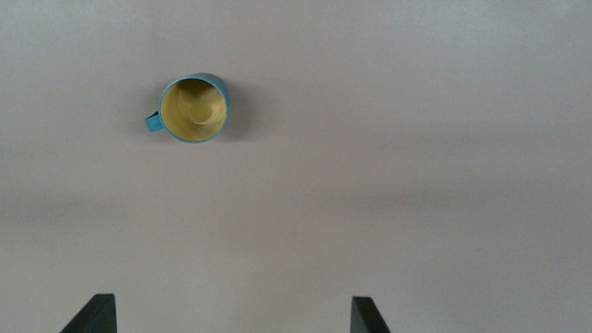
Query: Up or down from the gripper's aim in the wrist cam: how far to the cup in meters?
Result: Up: 0.089 m.
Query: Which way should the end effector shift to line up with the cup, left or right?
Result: Left.
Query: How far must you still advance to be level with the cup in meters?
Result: 0.425 m.
